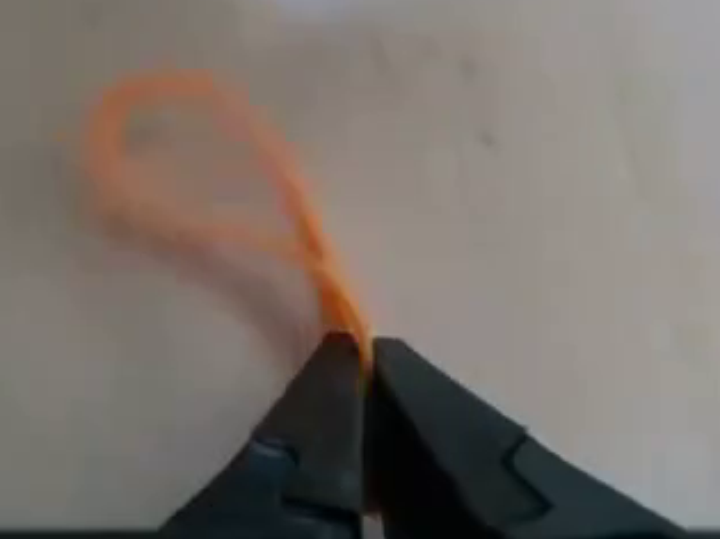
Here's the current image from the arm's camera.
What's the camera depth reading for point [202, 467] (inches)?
Point [202, 467] sits about 4.1 inches away.

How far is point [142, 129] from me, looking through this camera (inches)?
Point [142, 129] sits about 5.0 inches away.

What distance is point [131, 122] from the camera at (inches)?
About 5.0 inches from the camera.

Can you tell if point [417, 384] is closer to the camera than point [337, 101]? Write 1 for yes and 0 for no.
1

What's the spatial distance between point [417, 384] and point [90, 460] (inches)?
Somewhere around 1.9 inches.

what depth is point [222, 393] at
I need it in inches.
The camera is 4.3 inches from point [222, 393].

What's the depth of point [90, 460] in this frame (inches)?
It's 4.0 inches away.

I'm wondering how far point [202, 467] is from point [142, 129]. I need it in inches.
~2.3 inches

